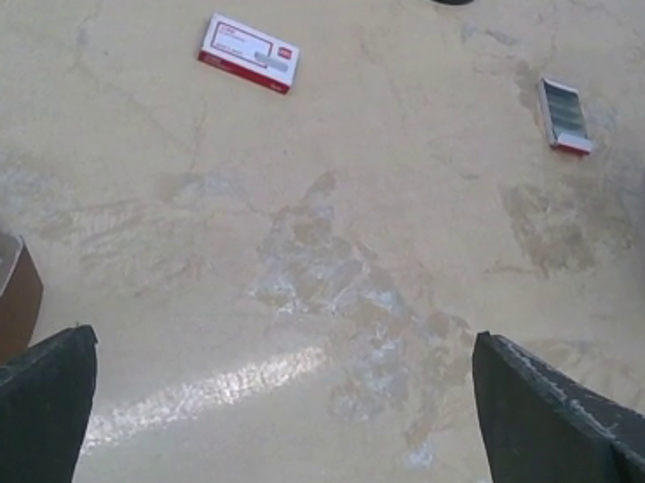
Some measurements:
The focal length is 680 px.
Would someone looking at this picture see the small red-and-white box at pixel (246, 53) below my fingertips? No.
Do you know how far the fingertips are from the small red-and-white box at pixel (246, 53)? Looks like 37.2 centimetres.
